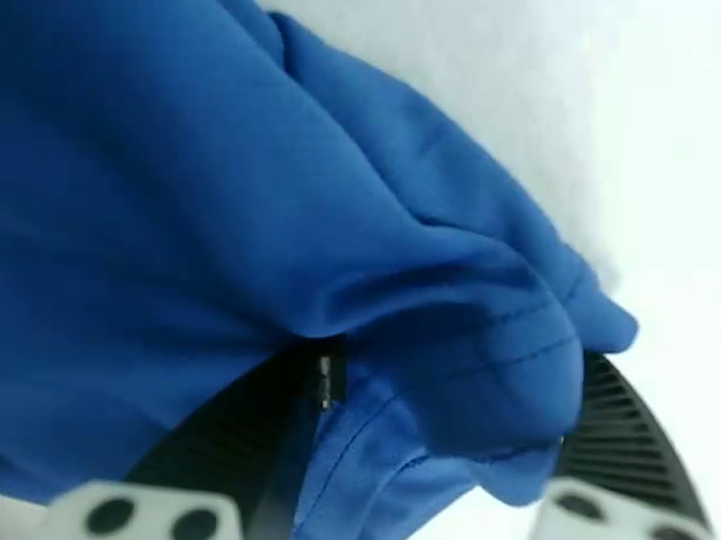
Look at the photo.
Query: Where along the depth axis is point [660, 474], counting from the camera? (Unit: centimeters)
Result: around 8.1 cm
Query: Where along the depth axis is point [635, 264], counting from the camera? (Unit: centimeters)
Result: around 10.6 cm
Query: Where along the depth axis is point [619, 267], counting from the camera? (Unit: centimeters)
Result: around 10.7 cm
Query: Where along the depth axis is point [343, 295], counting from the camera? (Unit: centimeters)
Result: around 10.6 cm
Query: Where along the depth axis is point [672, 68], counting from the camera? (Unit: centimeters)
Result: around 8.6 cm
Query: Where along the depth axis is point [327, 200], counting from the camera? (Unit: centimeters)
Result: around 9.4 cm
